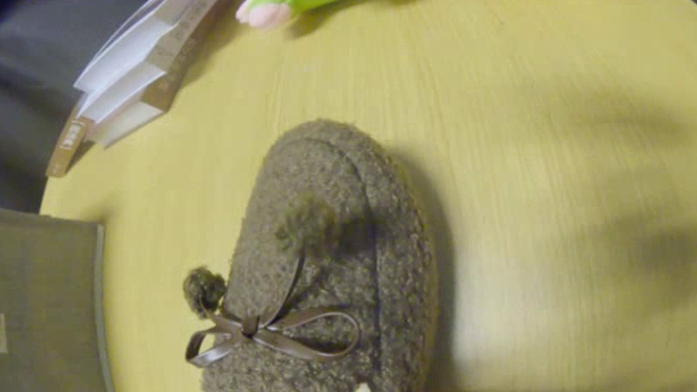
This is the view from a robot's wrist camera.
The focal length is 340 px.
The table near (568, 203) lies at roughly 15.4cm from the camera.
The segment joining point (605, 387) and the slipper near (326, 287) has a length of 14.9cm.
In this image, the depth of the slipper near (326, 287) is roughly 11.8cm.
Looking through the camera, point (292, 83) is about 27.4cm away.
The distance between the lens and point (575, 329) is 12.8cm.
